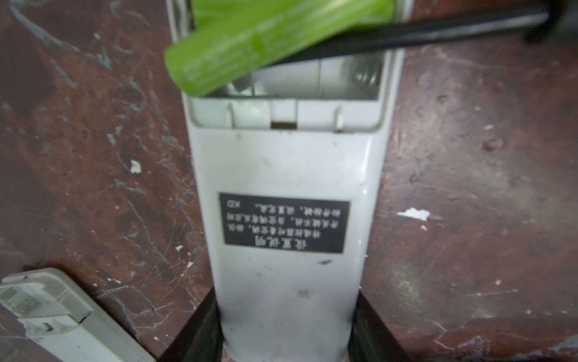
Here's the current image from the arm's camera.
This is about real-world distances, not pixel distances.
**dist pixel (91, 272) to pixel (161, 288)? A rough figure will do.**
5 centimetres.

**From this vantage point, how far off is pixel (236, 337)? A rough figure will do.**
8 centimetres.

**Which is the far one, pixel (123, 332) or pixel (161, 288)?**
Pixel (123, 332).

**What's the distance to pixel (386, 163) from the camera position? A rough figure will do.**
7 centimetres.

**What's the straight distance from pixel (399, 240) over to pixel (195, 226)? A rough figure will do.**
9 centimetres.

